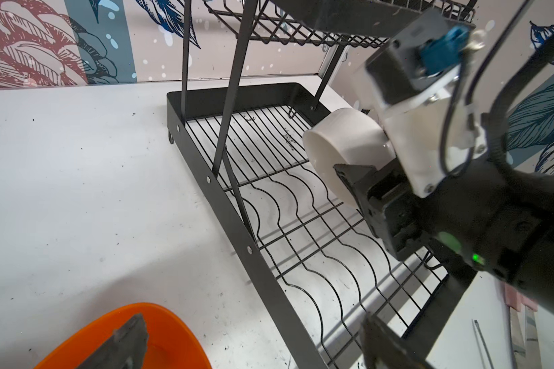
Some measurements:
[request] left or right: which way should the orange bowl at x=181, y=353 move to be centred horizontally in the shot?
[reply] right
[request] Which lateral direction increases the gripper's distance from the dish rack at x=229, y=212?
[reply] right
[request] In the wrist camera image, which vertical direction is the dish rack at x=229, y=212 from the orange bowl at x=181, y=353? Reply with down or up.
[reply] up
